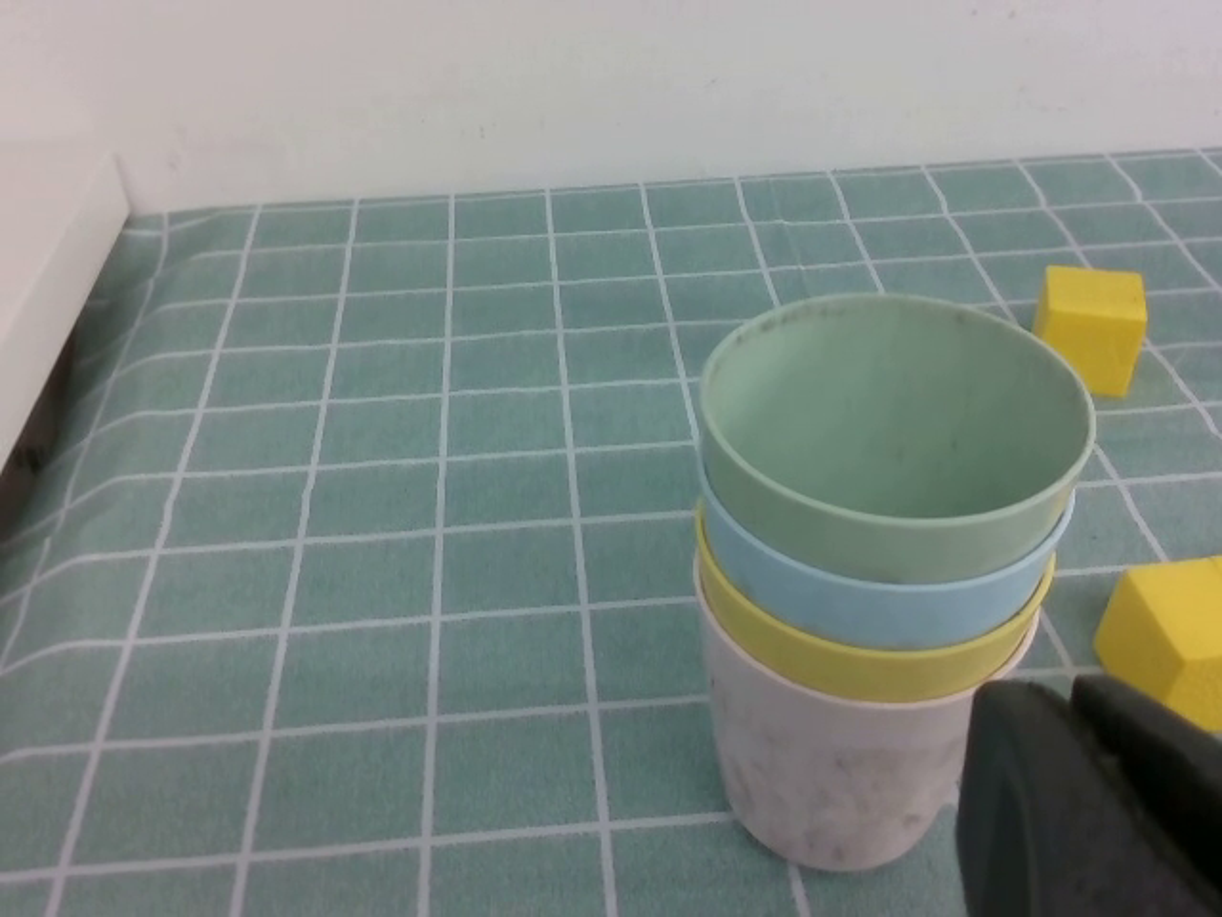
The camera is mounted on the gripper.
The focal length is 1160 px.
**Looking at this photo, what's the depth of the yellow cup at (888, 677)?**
25.0 cm

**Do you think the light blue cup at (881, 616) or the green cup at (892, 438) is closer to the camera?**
the light blue cup

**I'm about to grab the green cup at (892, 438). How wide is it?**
8.0 cm

